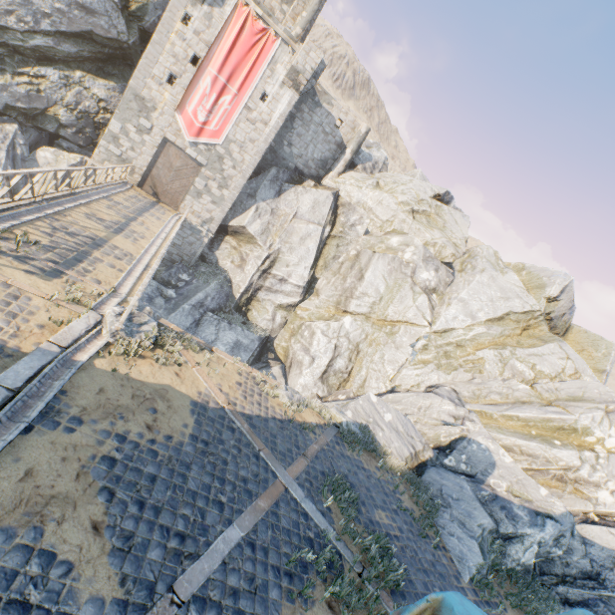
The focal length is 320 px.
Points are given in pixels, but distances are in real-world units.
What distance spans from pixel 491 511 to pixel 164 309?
67.9 feet

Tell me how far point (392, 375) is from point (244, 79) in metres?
21.7

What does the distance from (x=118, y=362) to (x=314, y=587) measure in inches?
229

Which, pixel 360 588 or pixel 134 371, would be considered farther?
pixel 134 371

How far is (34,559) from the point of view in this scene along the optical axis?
3.71 meters

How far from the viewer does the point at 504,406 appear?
15754mm

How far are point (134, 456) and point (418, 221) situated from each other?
2623 cm

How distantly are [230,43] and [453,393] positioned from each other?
25.2 metres

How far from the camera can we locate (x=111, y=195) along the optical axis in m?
17.0

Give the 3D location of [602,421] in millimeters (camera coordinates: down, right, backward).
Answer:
(4930, 12820, -13865)

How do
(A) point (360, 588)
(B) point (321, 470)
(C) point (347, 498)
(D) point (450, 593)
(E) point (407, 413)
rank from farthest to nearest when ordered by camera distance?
(E) point (407, 413)
(B) point (321, 470)
(C) point (347, 498)
(A) point (360, 588)
(D) point (450, 593)

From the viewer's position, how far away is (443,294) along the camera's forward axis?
22.3m

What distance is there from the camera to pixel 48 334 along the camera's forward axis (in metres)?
6.79

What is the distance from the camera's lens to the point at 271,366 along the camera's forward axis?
2257cm

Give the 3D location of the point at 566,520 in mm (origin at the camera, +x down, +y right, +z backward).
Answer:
(7196, 8753, -10806)

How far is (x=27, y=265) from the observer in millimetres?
7870

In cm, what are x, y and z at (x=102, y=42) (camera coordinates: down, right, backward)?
(-1675, -1296, -2003)

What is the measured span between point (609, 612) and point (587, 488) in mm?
3979

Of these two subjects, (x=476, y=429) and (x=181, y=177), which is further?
(x=181, y=177)

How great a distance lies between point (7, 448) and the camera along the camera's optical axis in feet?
14.7

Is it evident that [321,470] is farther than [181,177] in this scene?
No

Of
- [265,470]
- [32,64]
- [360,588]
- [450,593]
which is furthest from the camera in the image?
[32,64]

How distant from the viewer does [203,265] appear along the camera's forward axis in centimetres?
2532
